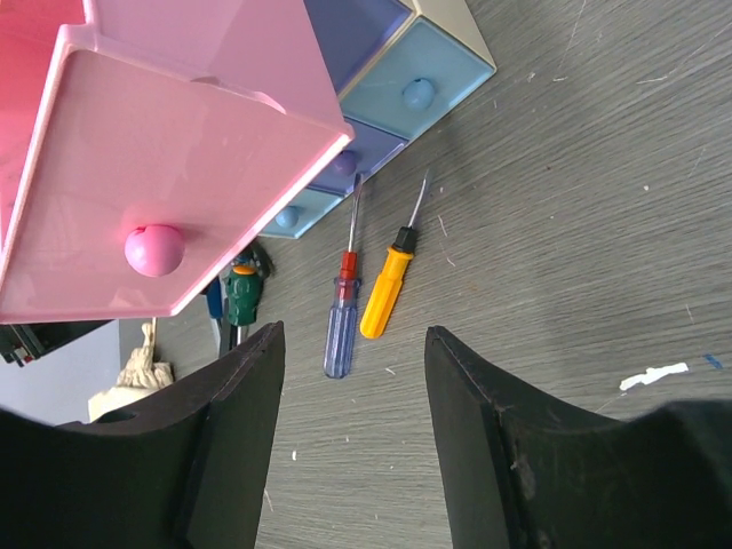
After a vertical cut through the gripper's center, which piece, right or left, should I keep to get rid of the pink knob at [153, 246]?
1: left
2: right
Answer:
2
Taking leftward in the camera view as positive, is the sideways position of the pink knob minus that of the gripper positive or negative?
1: negative
2: positive
Answer:
2
